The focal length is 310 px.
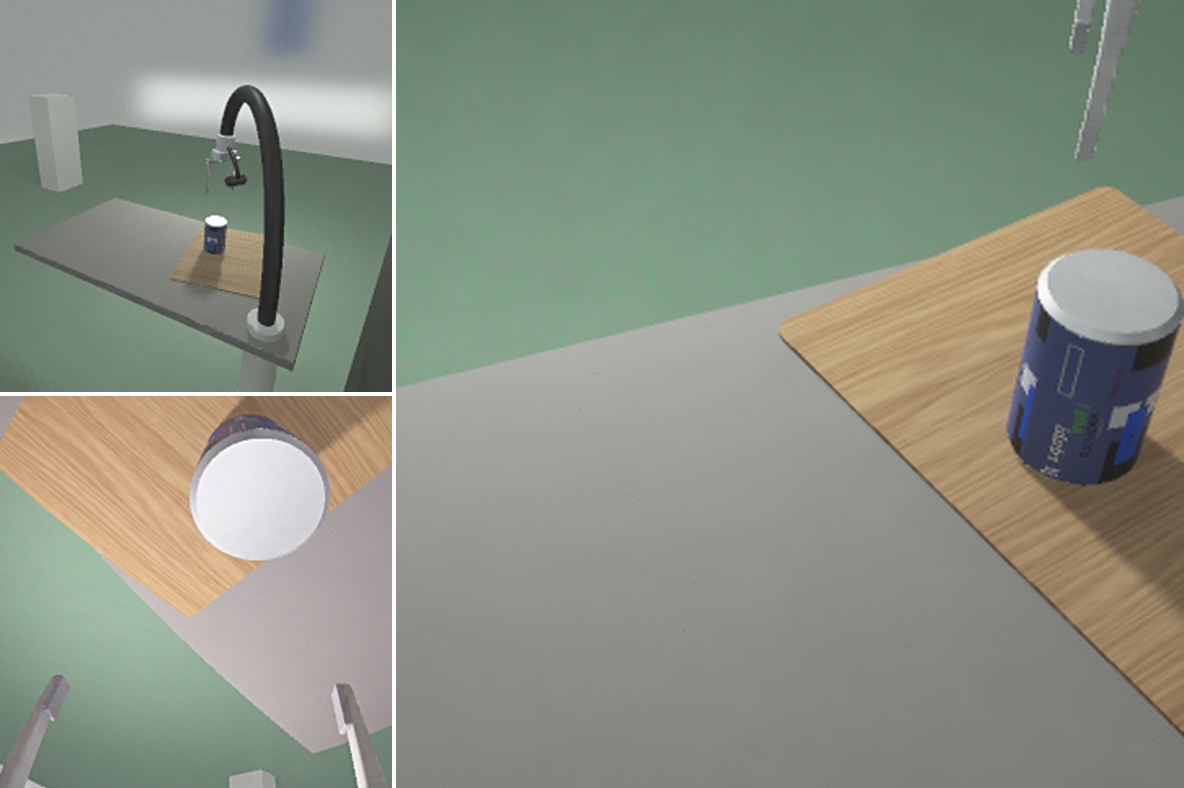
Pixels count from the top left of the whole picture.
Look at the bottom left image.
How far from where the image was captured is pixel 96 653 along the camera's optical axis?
1.360 meters

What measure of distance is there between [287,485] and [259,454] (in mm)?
22

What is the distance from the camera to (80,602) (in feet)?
3.856

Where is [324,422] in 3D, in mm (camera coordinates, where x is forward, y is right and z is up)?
(206, 100, 139)

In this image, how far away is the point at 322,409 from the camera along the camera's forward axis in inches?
7.87

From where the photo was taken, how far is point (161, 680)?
4.716 ft

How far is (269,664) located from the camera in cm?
39.1

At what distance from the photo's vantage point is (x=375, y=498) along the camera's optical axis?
0.793 feet

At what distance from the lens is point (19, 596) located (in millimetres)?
1191

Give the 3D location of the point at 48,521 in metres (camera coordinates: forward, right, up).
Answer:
(0.965, -0.517, 0.241)

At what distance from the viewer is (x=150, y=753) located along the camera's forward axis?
2.045 m
